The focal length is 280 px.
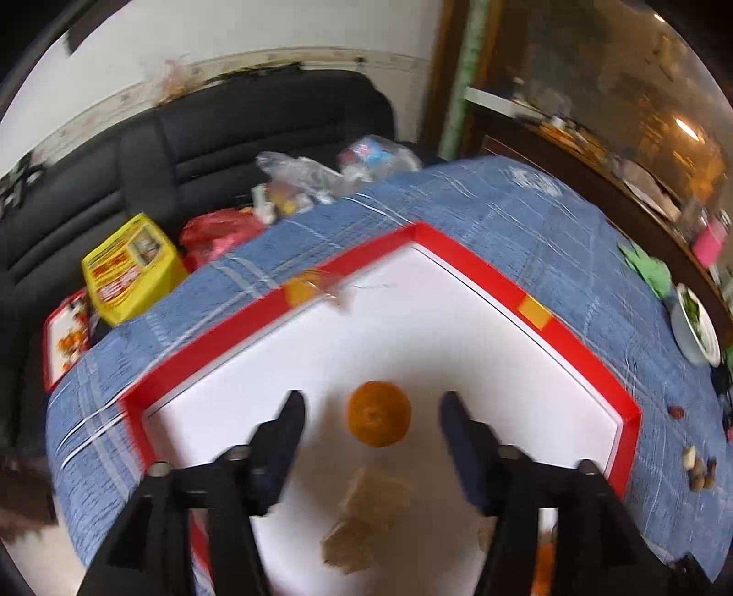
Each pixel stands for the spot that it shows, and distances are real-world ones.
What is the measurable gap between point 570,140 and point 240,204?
3.399 ft

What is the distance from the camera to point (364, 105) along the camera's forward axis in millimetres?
847

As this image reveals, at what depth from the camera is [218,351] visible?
151mm

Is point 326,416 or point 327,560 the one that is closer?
point 327,560

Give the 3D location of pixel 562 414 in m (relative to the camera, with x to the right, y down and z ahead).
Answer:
(0.142, 0.065, 0.163)

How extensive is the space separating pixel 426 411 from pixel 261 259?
0.549ft

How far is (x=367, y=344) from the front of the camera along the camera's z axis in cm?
18.0

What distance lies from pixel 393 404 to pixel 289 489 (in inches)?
2.75

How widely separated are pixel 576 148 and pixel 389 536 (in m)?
0.985

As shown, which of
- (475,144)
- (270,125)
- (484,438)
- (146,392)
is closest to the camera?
(484,438)

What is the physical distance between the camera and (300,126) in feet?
2.595

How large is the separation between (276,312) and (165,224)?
0.822 metres

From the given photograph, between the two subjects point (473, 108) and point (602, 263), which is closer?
point (602, 263)

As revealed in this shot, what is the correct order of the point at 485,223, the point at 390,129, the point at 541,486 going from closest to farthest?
the point at 541,486
the point at 485,223
the point at 390,129

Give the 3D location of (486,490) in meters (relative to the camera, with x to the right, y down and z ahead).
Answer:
(0.034, 0.048, 0.066)

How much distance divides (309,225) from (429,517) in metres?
0.246

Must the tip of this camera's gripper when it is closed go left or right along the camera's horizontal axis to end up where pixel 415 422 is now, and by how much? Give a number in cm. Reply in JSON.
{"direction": "right", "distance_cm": 2.7}

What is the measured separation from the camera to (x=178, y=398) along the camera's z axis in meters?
0.139

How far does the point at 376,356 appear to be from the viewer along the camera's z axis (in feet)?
0.576

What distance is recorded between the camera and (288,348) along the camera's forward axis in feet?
0.559

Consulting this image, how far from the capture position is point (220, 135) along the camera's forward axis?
2.166ft

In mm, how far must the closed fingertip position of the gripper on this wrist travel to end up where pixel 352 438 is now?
30

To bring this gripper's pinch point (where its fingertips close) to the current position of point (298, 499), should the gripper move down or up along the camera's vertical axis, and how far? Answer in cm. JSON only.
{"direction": "down", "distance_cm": 5.2}

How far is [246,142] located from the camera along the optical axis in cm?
72.2

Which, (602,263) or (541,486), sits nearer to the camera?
(541,486)

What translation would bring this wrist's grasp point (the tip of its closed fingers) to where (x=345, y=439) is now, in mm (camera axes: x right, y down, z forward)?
(-12, 26, 12)

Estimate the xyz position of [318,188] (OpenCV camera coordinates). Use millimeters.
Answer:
(-136, -374, 698)
